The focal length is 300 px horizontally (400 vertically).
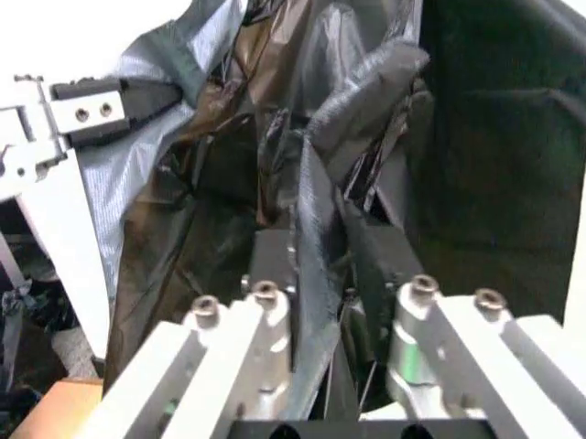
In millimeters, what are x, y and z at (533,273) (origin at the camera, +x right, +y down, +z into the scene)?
(225, 36, 271)

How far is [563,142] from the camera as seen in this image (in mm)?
229

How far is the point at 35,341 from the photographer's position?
0.80 m

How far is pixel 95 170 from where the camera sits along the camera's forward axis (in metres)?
0.15

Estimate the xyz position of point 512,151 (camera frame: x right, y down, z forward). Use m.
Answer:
(0.190, -0.045, 0.250)

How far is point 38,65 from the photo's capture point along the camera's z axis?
488 millimetres

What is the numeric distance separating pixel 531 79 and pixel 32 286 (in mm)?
1260

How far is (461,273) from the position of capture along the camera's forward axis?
296 mm

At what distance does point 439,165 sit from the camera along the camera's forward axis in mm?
289

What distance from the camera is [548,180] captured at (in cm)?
24.1

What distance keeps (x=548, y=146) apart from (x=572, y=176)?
0.083 feet

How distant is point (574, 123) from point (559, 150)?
0.02 m

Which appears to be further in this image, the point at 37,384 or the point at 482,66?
the point at 37,384

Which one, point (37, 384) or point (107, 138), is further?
point (37, 384)

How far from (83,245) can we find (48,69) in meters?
0.27

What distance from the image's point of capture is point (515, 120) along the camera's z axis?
0.24 metres

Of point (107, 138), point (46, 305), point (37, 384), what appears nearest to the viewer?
point (107, 138)
